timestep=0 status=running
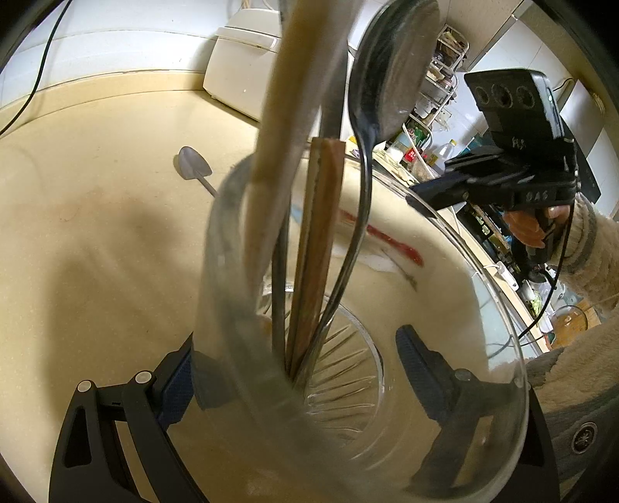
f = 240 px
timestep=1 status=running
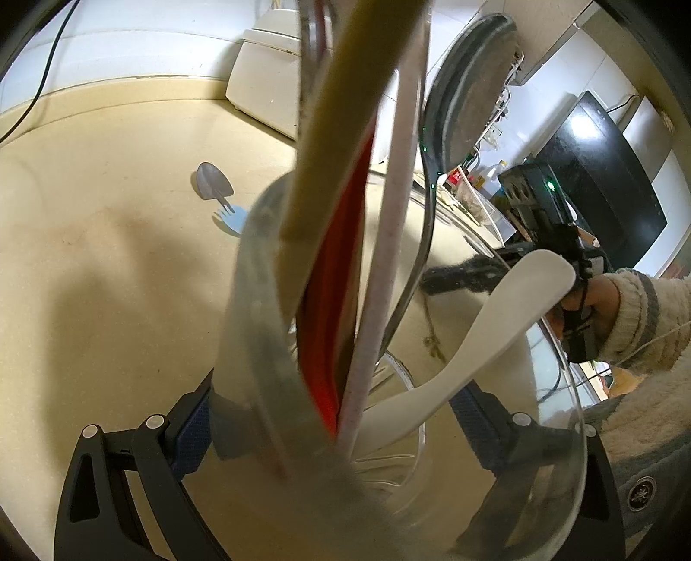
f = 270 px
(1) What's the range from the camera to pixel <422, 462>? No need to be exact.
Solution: Roughly 13 centimetres.
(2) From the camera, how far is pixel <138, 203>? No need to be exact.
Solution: Roughly 14 centimetres.
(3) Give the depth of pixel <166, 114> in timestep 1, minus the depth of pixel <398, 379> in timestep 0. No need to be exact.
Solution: 9 centimetres.
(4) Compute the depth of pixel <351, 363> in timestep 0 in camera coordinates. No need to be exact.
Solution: Roughly 15 centimetres.
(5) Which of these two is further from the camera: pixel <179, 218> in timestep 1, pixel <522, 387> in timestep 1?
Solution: Pixel <522, 387> in timestep 1.
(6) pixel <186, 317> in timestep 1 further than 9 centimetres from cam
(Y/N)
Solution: Y.
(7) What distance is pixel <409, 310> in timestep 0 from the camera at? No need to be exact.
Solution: Roughly 23 centimetres.
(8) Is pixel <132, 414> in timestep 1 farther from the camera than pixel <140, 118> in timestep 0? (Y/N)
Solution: N.
